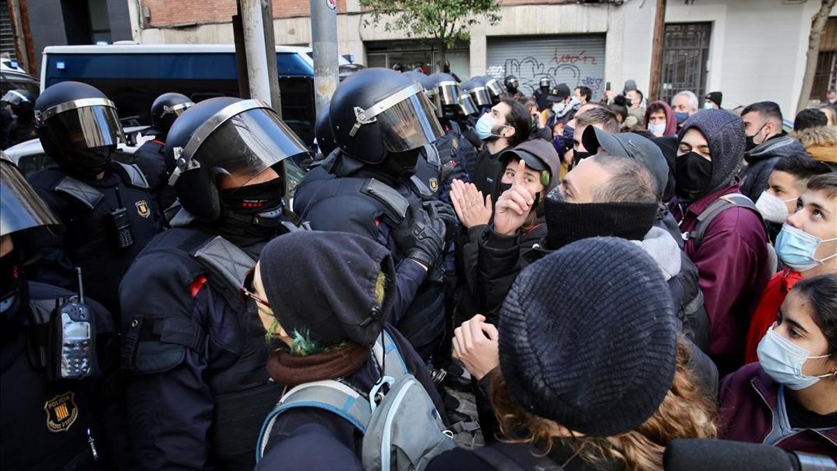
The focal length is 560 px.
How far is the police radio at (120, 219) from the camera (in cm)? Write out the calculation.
Edges: (115, 189), (128, 248)
Physical size ≈ 34.6 cm
Size in the image = sqrt((128 - 115)^2 + (248 - 189)^2) = 60 px
Distance from the camera = focal length * physical size / size in the image = 560 * 34.6 / 60 = 322.9 cm
